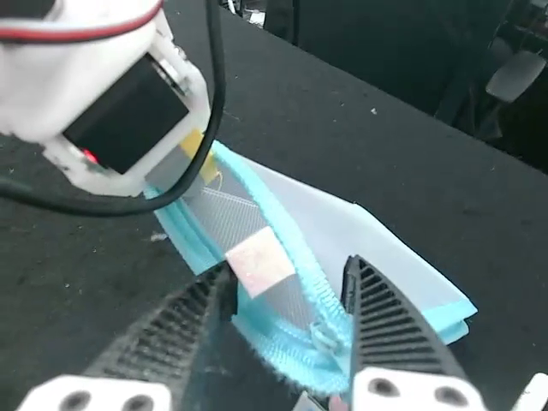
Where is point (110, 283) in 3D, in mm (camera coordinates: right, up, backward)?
(-110, -57, -272)

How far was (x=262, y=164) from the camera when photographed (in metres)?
0.363

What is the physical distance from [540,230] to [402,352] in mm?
327

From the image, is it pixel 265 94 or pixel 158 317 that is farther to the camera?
pixel 265 94

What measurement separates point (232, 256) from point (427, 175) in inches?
11.80

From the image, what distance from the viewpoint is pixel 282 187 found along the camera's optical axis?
34.8 cm

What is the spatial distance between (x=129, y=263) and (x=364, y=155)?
23.5 centimetres

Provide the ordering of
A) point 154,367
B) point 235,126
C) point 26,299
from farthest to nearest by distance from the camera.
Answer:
point 235,126 → point 26,299 → point 154,367

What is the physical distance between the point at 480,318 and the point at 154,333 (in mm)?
268

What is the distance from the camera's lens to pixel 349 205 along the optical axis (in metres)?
0.340

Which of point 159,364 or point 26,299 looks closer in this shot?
point 159,364

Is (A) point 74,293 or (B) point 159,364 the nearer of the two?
(B) point 159,364

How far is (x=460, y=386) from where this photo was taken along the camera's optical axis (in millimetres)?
75

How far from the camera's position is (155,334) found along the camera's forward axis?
0.301 feet

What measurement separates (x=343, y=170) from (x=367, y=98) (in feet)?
0.410

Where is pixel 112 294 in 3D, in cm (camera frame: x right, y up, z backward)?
(-10.7, -6.3, -26.8)

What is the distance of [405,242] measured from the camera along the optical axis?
0.319 m

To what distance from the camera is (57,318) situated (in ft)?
0.834

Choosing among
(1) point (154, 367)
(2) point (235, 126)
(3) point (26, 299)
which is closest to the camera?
(1) point (154, 367)

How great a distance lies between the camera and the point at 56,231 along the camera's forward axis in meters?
0.295

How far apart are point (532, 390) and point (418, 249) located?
0.387ft

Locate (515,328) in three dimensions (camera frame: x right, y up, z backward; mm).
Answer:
(177, -91, -280)

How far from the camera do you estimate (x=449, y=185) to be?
1.195 feet
